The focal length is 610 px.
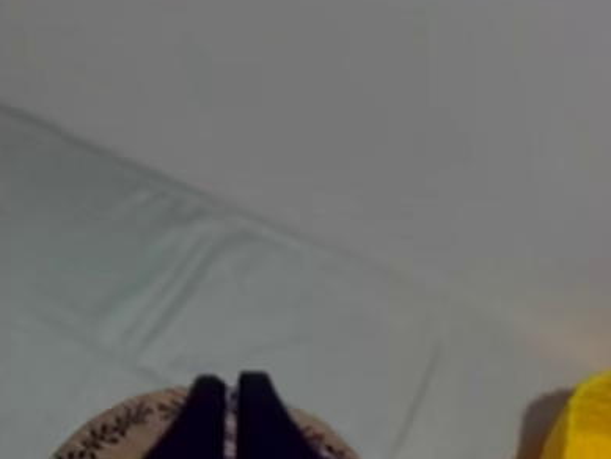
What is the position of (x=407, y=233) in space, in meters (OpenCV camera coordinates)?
(0.096, 0.003, 0.571)

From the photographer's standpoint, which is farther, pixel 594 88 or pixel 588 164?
pixel 588 164

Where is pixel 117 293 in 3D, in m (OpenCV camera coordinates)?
(-0.182, 0.061, 0.571)

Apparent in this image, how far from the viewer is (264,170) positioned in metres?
0.60

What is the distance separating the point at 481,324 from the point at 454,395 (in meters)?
0.08

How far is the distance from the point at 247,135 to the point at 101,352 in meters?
0.25

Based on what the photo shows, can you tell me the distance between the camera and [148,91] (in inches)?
23.56

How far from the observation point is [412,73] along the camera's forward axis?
1.493ft

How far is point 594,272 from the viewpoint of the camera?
49.2 centimetres

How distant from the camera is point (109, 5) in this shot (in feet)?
1.78

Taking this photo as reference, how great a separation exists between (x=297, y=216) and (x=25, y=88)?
1.237 ft

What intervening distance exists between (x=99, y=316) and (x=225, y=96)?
24.0 cm

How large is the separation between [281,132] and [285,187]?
0.07 m

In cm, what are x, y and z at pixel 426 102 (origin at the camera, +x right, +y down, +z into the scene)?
(9.6, -9.9, 46.8)

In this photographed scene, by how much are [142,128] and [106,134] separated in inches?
2.46

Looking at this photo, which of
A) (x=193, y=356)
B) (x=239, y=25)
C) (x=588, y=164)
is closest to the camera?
(x=588, y=164)

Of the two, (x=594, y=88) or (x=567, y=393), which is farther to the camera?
(x=567, y=393)

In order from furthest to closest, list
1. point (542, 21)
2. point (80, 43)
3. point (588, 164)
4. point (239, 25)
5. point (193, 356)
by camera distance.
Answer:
point (80, 43) > point (193, 356) > point (239, 25) > point (588, 164) > point (542, 21)

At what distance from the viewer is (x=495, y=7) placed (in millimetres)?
388

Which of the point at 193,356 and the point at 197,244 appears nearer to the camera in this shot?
the point at 193,356

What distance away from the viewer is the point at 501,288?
1.835 feet

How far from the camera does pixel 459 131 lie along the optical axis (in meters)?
0.47

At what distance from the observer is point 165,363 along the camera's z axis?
531 mm
